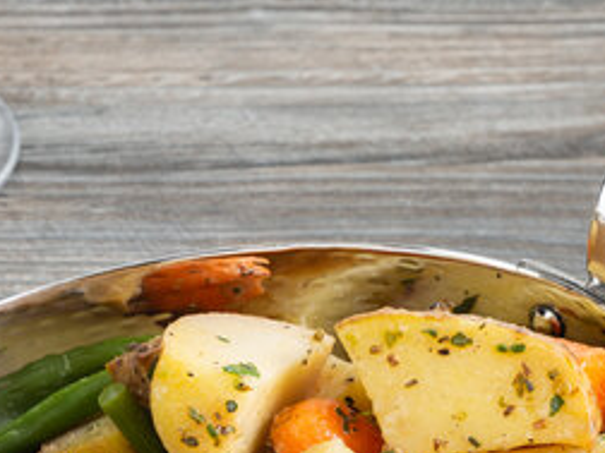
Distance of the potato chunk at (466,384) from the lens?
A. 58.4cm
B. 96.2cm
A
